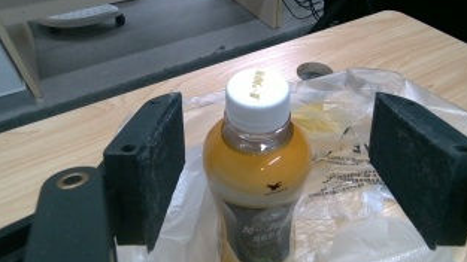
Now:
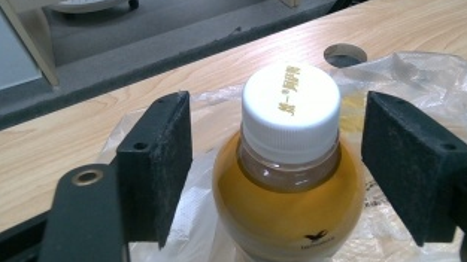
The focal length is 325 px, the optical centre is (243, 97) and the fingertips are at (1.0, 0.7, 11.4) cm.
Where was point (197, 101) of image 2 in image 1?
[188, 104]
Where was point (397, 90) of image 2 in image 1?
[350, 97]
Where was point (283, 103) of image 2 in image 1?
[252, 92]
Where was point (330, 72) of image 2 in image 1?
[297, 83]
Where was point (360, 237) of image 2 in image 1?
[320, 218]
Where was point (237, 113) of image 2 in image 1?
[221, 115]
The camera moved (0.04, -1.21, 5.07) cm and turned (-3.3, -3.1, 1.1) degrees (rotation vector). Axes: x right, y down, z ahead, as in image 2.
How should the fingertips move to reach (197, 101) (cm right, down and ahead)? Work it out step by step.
Match in image 1: (188, 104)
Lens distortion: small
Without the rotation = (188, 104) rotated by (3.3, 3.1, -1.1) degrees = (206, 86)
Disparity in y = 86 − 101 = -15 px
Pixels from centre = 86 − 97 = -11 px
Depth = (focal length × move down − pixels from centre × move ahead) / disparity = (325 × (-1.21) − (-11) × 5.07) / (-15) = (-393.25 − (-55.77)) / (-15) = -337.48 / (-15) = 22.5 cm
Right of the camera = (x − centre x) × depth / focal length = (197 − 243) × 22.5 / 325 = -3.2 cm
Down from the camera = (y − centre y) × depth / focal length = (101 − 97) × 22.5 / 325 = 0.3 cm
Offset = (right, down, depth) − fingertips = (-3.2, 0.3, 22.5) − (1.0, 0.7, 11.4) = (-4.2, -0.4, 11.1) cm
Between the fingers? no
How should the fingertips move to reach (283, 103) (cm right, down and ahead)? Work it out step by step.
Match in image 1: (252, 92)
Lens distortion: small
Without the rotation = (252, 92) rotated by (3.3, 3.1, -1.1) degrees = (269, 73)
Disparity in y = 73 − 103 = -30 px
Pixels from centre = 73 − 97 = -24 px
Depth = (focal length × move down − pixels from centre × move ahead) / disparity = (325 × (-1.21) − (-24) × 5.07) / (-30) = (-393.25 − (-121.68)) / (-30) = -271.57 / (-30) = 9.1 cm
Right of the camera = (x − centre x) × depth / focal length = (283 − 243) × 9.1 / 325 = 1.1 cm
Down from the camera = (y − centre y) × depth / focal length = (103 − 97) × 9.1 / 325 = 0.2 cm
Offset = (right, down, depth) − fingertips = (1.1, 0.2, 9.1) − (1.0, 0.7, 11.4) = (0.1, -0.5, -2.3) cm
Between the fingers? maybe
